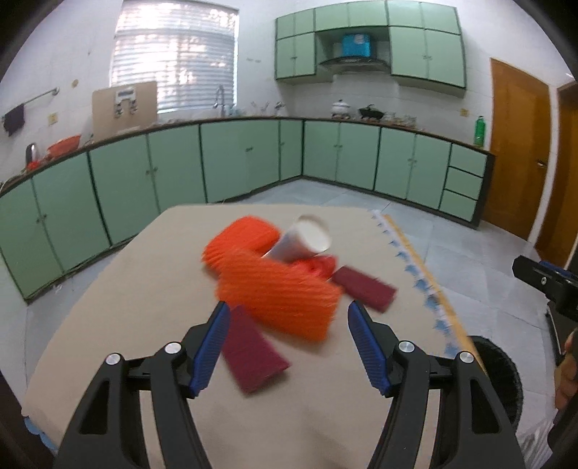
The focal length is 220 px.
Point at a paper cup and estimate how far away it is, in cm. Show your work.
Position in the image: (307, 238)
Opposite edges: (286, 232), (312, 256)
Apparent span = √((312 − 286)² + (256 − 232)²) = 35 px
Real span ≈ 4.1 cm
Distance from the camera = focal length × real span / apparent span = 220 × 4.1 / 35 = 25.8 cm
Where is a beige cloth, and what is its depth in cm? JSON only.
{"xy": [322, 416], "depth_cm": 13.7}
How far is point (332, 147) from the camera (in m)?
2.20
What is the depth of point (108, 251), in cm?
114.6
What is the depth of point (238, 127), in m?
1.66
